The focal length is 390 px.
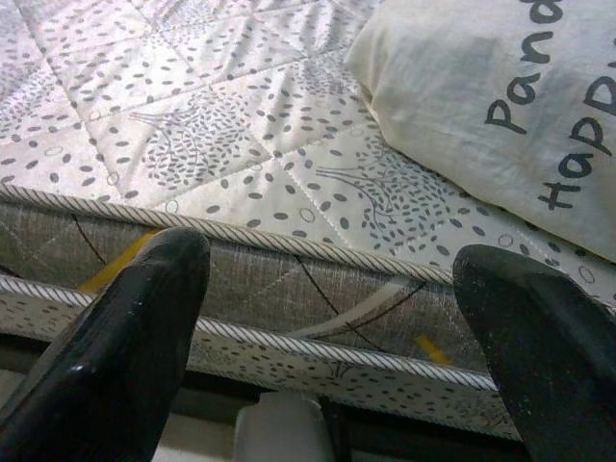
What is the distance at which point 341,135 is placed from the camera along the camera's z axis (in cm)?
28.8

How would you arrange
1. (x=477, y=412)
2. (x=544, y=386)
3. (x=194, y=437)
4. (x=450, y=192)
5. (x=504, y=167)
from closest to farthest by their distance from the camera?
1. (x=544, y=386)
2. (x=504, y=167)
3. (x=450, y=192)
4. (x=477, y=412)
5. (x=194, y=437)

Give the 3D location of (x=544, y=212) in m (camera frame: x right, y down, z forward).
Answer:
(0.136, -0.011, 0.225)

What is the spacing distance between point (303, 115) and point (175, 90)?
0.342ft

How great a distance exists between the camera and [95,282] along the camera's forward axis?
0.827ft

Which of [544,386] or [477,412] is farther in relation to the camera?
[477,412]

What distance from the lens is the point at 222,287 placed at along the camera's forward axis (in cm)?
23.7

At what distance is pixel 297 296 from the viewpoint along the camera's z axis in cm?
23.2

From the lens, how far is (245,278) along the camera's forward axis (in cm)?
23.2

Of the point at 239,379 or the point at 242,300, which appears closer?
the point at 242,300

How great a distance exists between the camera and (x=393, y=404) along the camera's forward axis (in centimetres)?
32.7

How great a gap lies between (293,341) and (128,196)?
0.454ft

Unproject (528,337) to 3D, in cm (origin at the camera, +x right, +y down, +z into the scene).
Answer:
(4.0, 1.9, 7.0)

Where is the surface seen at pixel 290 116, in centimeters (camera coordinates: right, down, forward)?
(-1.5, -8.7, 29.6)

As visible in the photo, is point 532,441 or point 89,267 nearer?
point 532,441

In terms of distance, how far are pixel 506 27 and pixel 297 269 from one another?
0.168m

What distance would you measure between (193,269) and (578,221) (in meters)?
0.216

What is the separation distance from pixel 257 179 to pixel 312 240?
5.9 centimetres

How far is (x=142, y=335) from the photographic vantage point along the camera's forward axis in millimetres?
63

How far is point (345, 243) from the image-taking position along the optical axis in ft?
0.753

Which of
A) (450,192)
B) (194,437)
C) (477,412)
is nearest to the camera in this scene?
(450,192)

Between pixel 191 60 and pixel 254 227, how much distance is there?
192 mm

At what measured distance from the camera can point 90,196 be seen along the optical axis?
0.784 feet
